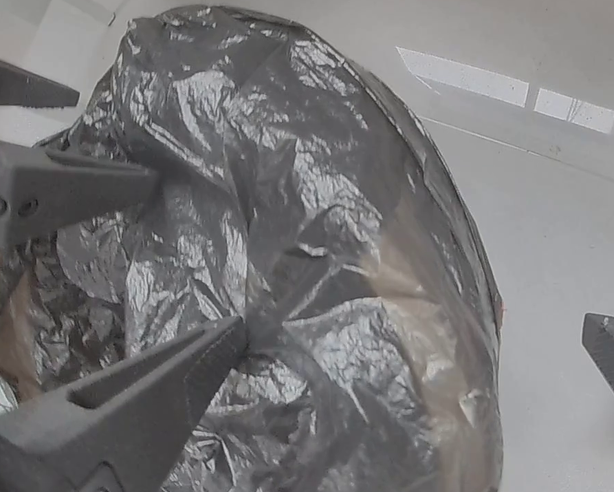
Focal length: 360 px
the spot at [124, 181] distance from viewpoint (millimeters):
126
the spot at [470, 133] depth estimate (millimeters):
289
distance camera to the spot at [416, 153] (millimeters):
100
